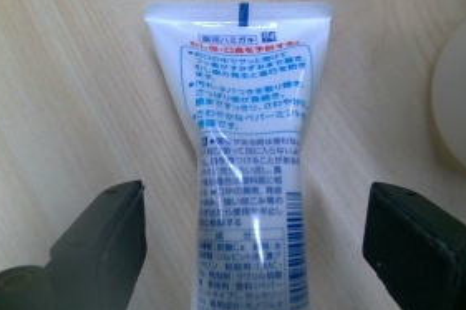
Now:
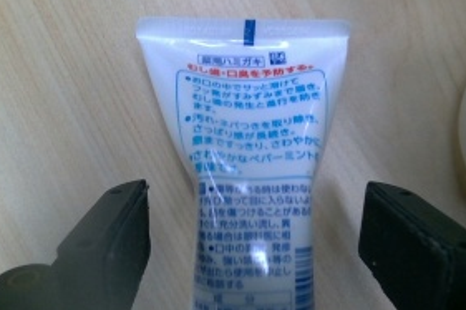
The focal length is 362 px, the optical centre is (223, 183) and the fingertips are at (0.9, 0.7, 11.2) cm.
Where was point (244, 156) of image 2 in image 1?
[240, 116]
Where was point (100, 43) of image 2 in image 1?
[110, 30]
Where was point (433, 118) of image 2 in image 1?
[409, 91]
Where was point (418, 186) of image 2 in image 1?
[399, 153]
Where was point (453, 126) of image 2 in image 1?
[427, 98]
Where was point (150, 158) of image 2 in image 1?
[155, 129]
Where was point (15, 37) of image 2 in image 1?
[34, 25]
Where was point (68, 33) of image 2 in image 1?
[82, 21]
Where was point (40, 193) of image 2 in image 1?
[57, 164]
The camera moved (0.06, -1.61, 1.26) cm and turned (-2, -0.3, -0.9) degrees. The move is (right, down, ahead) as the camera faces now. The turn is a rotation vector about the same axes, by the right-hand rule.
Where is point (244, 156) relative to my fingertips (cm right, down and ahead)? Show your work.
Match in image 1: (240, 116)
Lens distortion: small
Without the rotation = (240, 116) rotated by (2, 0.3, 0.9) degrees = (243, 103)
Disparity in y = 103 − 156 = -53 px
Pixels from centre = 103 − 183 = -80 px
Depth = (focal length × move down − pixels from centre × move ahead) / disparity = (362 × (-1.61) − (-80) × 1.26) / (-53) = (-582.82 − (-100.8)) / (-53) = -482.02 / (-53) = 9.1 cm
Right of the camera = (x − centre x) × depth / focal length = (244 − 223) × 9.1 / 362 = 0.5 cm
Down from the camera = (y − centre y) × depth / focal length = (156 − 183) × 9.1 / 362 = -0.7 cm
Offset = (right, down, depth) − fingertips = (0.5, -0.7, 9.1) − (0.9, 0.7, 11.2) = (-0.4, -1.4, -2.1) cm
Between the fingers? no
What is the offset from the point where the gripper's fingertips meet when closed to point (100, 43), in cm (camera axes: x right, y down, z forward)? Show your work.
Match in image 1: (110, 30)
Lens distortion: small
Without the rotation = (110, 30) rotated by (2, 0.3, 0.9) degrees = (113, 13)
Disparity in y = 13 − 43 = -30 px
Pixels from centre = 13 − 183 = -170 px
Depth = (focal length × move down − pixels from centre × move ahead) / disparity = (362 × (-1.61) − (-170) × 1.26) / (-30) = (-582.82 − (-214.2)) / (-30) = -368.62 / (-30) = 12.3 cm
Right of the camera = (x − centre x) × depth / focal length = (100 − 223) × 12.3 / 362 = -4.2 cm
Down from the camera = (y − centre y) × depth / focal length = (43 − 183) × 12.3 / 362 = -4.8 cm
Offset = (right, down, depth) − fingertips = (-4.2, -4.8, 12.3) − (0.9, 0.7, 11.2) = (-5.1, -5.5, 1.1) cm
Between the fingers? no
